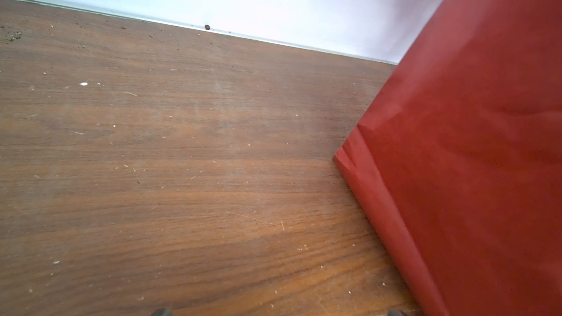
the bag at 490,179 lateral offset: Right by 13cm
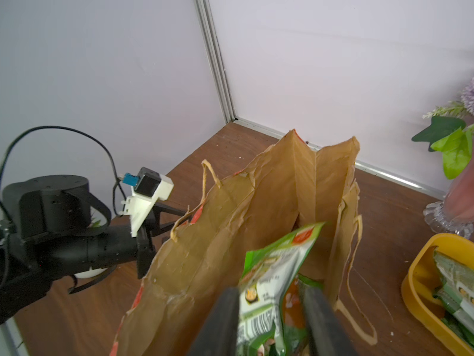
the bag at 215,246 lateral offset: Left by 6cm
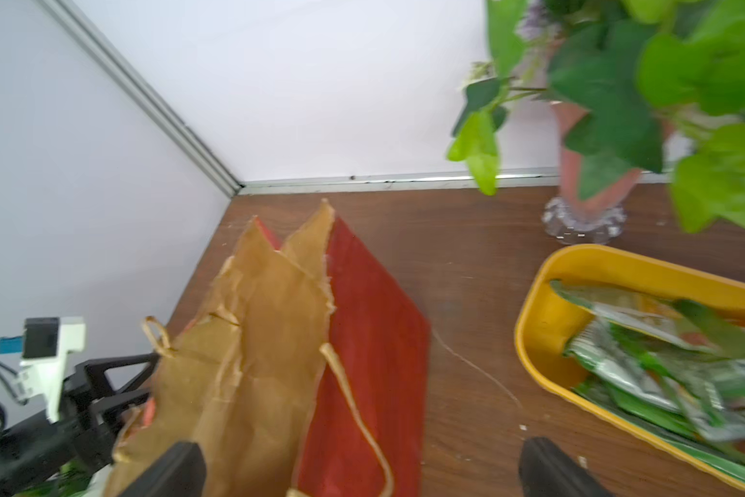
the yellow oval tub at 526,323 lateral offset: Right by 20cm
